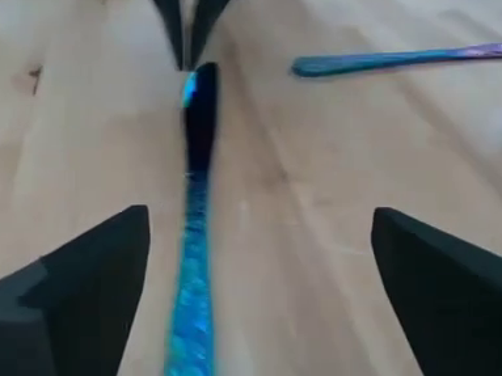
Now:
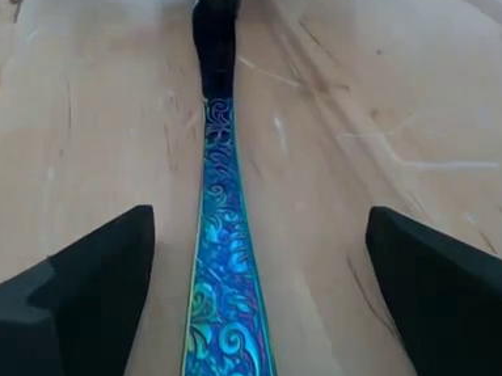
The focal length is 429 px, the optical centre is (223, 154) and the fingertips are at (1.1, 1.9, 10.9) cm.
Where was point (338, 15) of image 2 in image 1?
[303, 107]
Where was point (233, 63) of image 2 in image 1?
[211, 144]
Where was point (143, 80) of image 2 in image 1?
[139, 161]
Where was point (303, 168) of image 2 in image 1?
[258, 248]
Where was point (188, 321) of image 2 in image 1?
[162, 368]
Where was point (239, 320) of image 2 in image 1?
[197, 364]
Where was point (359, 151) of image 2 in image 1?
[303, 237]
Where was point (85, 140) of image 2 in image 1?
[91, 213]
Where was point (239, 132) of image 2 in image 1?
[211, 213]
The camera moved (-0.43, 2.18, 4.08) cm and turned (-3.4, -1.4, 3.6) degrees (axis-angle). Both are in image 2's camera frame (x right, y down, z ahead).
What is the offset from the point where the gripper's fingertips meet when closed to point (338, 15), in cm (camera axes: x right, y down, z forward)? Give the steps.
In image 1: (303, 107)
Lens distortion: small
With the camera's turn undone = (303, 107) rotated by (3.4, 1.4, -3.6) degrees = (311, 75)
Disparity in y = 75 - 15 = 60 px
Pixels from centre = 75 - 154 = -79 px
Depth = (focal length × move down - pixels from centre × move ahead) / disparity = (429 × 2.18 - (-79) × 4.08) / 60 = (935.22 - (-322.32)) / 60 = 1257.54 / 60 = 21.0 cm
Right of the camera = (x - centre x) × depth / focal length = (338 - 223) × 21.0 / 429 = 5.6 cm
Down from the camera = (y - centre y) × depth / focal length = (15 - 154) × 21.0 / 429 = -6.8 cm
Offset = (right, down, depth) - fingertips = (5.6, -6.8, 21.0) - (1.1, 1.9, 10.9) = (4.5, -8.7, 10.1) cm
Between the fingers? no
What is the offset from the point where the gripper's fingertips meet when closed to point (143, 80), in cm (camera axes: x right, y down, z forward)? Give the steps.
In image 1: (139, 161)
Lens distortion: small
With the camera's turn undone = (139, 161) rotated by (3.4, 1.4, -3.6) degrees = (150, 140)
Disparity in y = 140 - 80 = 60 px
Pixels from centre = 140 - 154 = -14 px
Depth = (focal length × move down - pixels from centre × move ahead) / disparity = (429 × 2.18 - (-14) × 4.08) / 60 = (935.22 - (-57.12)) / 60 = 992.34 / 60 = 16.5 cm
Right of the camera = (x - centre x) × depth / focal length = (143 - 223) × 16.5 / 429 = -3.1 cm
Down from the camera = (y - centre y) × depth / focal length = (80 - 154) × 16.5 / 429 = -2.8 cm
Offset = (right, down, depth) - fingertips = (-3.1, -2.8, 16.5) - (1.1, 1.9, 10.9) = (-4.2, -4.7, 5.6) cm
Between the fingers? no
